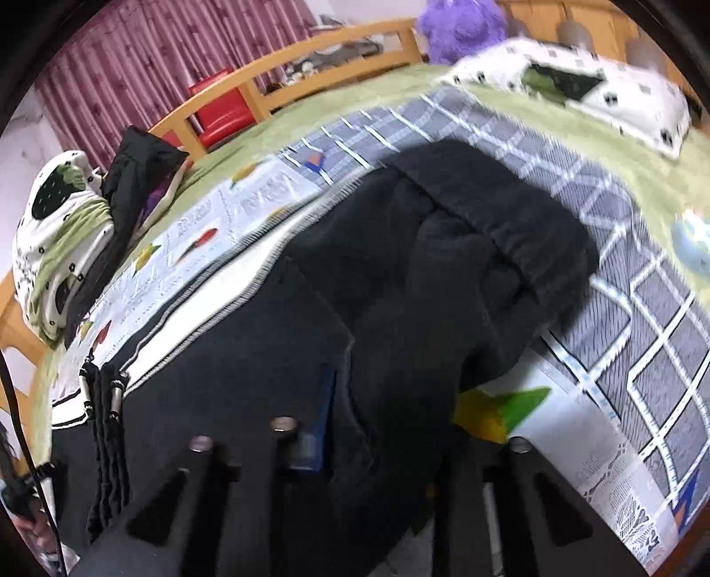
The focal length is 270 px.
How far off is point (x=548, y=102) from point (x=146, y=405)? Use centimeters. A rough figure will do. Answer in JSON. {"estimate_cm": 73}
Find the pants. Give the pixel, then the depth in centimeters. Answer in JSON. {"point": [377, 266], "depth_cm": 15}
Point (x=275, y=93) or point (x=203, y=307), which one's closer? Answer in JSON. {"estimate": "point (x=203, y=307)"}
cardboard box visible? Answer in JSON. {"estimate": false}
